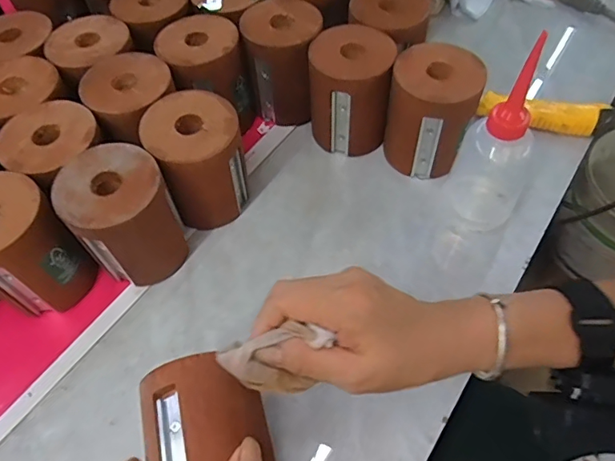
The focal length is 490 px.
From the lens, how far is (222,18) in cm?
47.2

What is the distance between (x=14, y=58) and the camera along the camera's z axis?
1.493 ft

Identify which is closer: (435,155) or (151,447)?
(151,447)

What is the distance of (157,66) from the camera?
43.8 cm

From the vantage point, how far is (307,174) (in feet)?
1.641

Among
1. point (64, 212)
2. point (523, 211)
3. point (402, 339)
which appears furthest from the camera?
point (523, 211)

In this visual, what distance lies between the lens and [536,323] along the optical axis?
28.2 centimetres

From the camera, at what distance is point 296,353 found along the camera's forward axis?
0.275 meters

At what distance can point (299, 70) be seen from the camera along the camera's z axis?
465mm

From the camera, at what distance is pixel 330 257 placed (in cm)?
44.0

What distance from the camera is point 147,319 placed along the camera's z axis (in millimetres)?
415

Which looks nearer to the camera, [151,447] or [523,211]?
[151,447]

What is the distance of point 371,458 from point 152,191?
250 millimetres

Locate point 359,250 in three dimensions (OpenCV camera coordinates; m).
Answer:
(0.048, 0.019, 0.445)

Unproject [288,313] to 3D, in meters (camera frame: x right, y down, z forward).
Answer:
(-0.010, 0.046, 0.271)

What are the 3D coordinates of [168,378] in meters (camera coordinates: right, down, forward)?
(-0.087, 0.093, 0.305)

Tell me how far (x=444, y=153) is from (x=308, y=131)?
0.482 ft

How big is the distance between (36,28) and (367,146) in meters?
0.348

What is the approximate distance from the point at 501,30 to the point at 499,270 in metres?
0.361

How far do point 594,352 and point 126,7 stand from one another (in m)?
0.506

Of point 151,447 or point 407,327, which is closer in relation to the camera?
point 407,327

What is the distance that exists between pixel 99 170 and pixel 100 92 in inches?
3.57

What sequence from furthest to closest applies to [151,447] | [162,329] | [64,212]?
[162,329] > [64,212] > [151,447]
